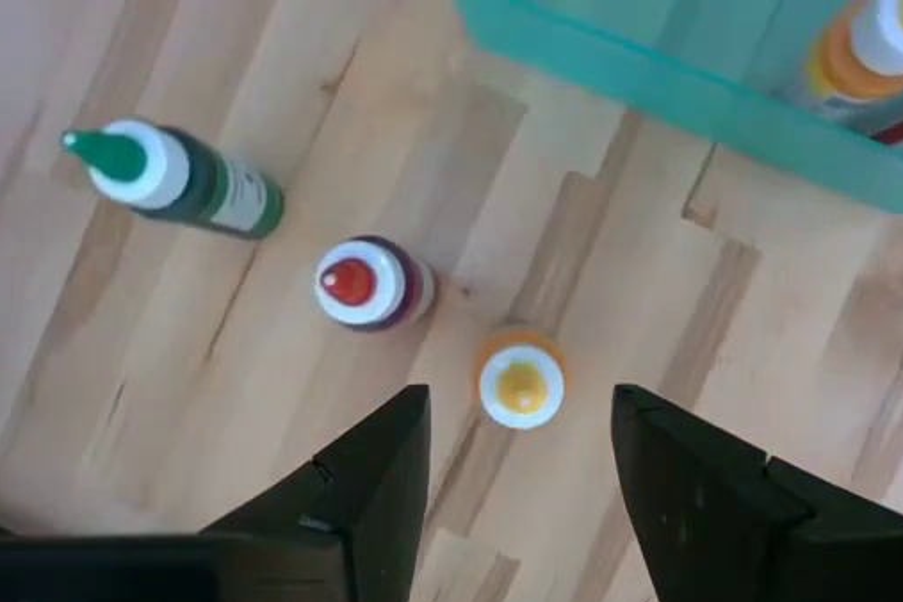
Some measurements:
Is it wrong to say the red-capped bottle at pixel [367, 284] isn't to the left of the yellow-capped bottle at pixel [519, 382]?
yes
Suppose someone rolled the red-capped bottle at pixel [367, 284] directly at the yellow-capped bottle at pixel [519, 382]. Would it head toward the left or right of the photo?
right
